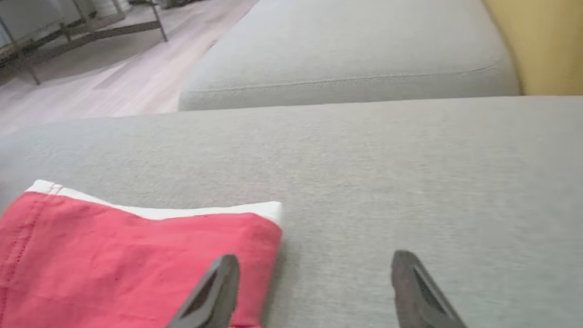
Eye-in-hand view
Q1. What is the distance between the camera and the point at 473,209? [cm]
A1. 24.6

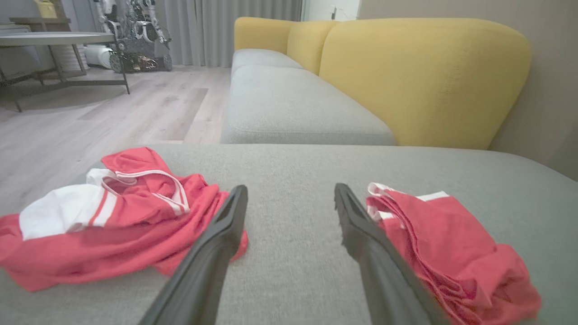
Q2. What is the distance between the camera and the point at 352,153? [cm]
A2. 46.7

